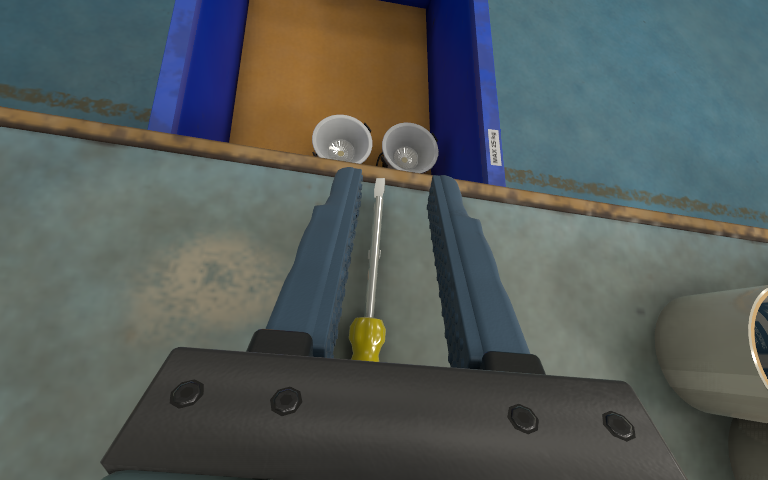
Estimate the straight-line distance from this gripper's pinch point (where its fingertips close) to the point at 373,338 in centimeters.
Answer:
8.9

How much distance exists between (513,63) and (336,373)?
1515 millimetres

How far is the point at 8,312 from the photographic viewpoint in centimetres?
19.2

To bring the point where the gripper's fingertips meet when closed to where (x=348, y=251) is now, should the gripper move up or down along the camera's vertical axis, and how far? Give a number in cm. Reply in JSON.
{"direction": "down", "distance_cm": 2.7}

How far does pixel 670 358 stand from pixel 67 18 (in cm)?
155.4

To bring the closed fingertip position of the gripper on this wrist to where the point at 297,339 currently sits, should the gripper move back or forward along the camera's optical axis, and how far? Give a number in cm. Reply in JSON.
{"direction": "back", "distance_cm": 9.1}

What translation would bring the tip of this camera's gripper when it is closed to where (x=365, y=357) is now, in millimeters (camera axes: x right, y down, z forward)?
(-16, 89, 36)

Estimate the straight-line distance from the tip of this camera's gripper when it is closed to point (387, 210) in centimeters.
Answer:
8.2

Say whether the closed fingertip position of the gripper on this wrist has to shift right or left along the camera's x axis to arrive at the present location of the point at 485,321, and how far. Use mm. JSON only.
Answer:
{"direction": "right", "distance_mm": 19}

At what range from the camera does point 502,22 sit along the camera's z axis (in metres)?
1.38

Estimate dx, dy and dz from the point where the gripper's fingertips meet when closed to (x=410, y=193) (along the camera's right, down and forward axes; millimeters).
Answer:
(13, -9, 89)

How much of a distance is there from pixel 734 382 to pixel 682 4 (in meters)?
2.13

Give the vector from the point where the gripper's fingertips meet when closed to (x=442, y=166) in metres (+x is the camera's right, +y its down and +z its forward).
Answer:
(0.093, -0.100, 0.442)

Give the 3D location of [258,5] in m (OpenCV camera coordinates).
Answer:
(-0.235, -0.440, 0.680)

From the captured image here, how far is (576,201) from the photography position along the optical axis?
0.922 feet

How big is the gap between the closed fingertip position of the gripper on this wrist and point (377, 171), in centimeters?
9.3

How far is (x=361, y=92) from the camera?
670 millimetres

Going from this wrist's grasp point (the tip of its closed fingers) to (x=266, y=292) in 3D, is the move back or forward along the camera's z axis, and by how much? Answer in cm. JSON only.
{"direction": "forward", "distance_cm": 5.3}

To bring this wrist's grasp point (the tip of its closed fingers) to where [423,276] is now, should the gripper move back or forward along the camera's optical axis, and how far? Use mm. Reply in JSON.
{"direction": "forward", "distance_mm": 74}

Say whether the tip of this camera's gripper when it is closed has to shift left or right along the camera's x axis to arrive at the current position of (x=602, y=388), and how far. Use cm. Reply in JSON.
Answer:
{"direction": "right", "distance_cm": 3.2}
